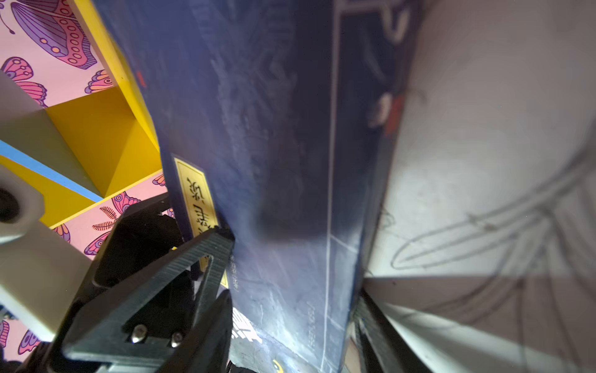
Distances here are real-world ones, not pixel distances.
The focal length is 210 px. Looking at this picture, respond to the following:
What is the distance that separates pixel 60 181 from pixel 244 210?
342mm

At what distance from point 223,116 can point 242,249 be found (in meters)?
0.078

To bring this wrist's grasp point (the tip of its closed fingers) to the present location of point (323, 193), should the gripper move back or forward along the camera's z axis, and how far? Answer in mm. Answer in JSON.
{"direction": "back", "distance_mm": 28}

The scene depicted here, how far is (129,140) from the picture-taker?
1.433 feet

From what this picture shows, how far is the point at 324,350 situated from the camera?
0.388 feet

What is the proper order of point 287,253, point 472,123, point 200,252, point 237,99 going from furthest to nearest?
point 200,252 → point 287,253 → point 237,99 → point 472,123

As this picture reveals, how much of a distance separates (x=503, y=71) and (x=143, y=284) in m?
0.145

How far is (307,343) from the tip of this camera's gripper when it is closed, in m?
0.055

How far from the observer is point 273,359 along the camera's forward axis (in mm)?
197

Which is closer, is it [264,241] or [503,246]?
[503,246]

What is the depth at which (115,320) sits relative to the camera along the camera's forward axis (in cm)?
10.2

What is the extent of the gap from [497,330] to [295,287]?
0.074 meters

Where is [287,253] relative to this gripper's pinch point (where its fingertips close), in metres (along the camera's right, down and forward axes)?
(-0.001, -0.020, 0.002)

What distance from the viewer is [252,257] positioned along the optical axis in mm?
120

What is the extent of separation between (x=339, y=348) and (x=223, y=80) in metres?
0.125

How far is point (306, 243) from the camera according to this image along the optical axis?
0.083 meters

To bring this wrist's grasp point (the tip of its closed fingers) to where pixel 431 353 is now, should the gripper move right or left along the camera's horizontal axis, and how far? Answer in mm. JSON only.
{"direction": "right", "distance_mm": 53}

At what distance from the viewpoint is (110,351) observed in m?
0.104

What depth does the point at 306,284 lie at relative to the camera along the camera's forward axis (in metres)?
0.098

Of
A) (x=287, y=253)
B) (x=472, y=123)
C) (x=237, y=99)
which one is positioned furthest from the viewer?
(x=287, y=253)

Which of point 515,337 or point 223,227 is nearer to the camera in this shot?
point 515,337

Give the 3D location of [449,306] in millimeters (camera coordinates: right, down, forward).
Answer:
(45, 34, 61)

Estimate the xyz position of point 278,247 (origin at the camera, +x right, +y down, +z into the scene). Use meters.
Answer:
(-0.007, 0.029, 0.098)

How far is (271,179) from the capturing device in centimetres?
7.8

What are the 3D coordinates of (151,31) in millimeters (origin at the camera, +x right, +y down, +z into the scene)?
(-48, -48, 71)

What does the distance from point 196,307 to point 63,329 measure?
6.7 cm

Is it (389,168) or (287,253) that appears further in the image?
(287,253)
